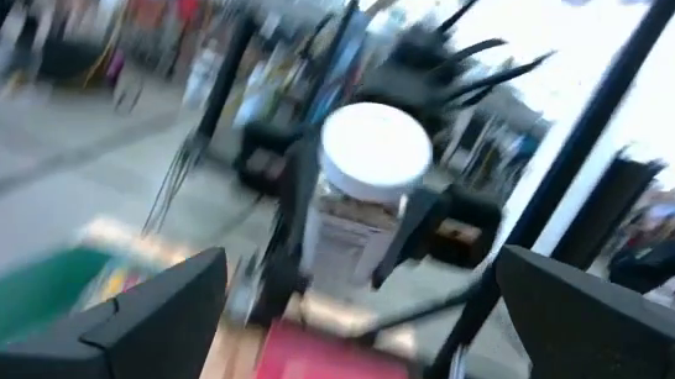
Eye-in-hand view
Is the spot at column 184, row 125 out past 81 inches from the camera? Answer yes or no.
yes
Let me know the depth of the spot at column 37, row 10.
approximately 3.703 meters
